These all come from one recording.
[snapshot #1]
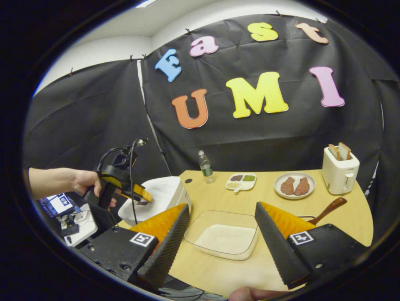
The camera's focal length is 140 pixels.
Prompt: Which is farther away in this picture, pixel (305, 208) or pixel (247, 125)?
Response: Pixel (247, 125).

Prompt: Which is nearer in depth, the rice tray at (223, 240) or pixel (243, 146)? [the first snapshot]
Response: The rice tray at (223, 240).

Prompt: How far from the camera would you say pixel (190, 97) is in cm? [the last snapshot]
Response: About 91.6 cm.

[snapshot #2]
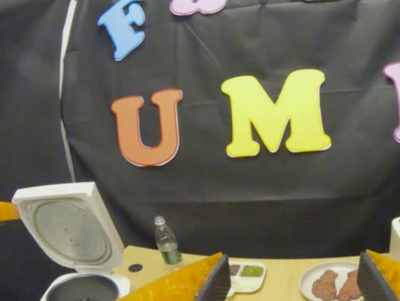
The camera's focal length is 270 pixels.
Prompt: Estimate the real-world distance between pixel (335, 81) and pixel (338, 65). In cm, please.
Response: About 6.4 cm.

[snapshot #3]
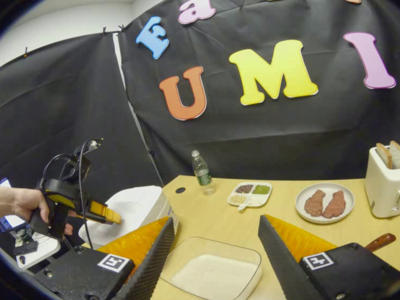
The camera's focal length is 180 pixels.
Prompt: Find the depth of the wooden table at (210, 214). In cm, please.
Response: About 58.9 cm.

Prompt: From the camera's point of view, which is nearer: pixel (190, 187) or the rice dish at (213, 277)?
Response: The rice dish at (213, 277).

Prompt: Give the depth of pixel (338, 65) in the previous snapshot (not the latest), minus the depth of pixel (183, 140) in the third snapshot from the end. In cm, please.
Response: -31.3 cm.

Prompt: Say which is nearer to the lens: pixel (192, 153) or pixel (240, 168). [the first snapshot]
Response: Pixel (240, 168).

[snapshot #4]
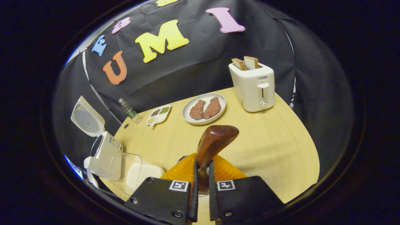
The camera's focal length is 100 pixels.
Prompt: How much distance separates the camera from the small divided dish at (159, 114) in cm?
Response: About 54.5 cm.

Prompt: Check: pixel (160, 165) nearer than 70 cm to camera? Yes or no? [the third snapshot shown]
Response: No.

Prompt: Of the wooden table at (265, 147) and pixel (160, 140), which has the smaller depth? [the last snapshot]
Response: The wooden table at (265, 147).

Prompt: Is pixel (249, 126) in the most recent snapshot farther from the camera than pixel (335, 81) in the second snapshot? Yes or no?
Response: No.

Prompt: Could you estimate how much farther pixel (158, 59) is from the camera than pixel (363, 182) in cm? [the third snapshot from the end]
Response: About 24.6 cm.

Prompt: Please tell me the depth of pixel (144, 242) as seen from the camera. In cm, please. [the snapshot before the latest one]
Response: About 9.9 cm.

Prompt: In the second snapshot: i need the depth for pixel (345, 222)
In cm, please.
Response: About 74.3 cm.

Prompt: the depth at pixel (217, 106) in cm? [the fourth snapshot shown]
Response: About 41.2 cm.

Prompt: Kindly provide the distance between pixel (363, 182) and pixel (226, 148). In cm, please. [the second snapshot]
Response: About 48.2 cm.

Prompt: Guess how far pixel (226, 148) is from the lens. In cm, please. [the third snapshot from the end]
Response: About 89.7 cm.

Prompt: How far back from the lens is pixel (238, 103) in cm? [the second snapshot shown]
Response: About 87.7 cm.

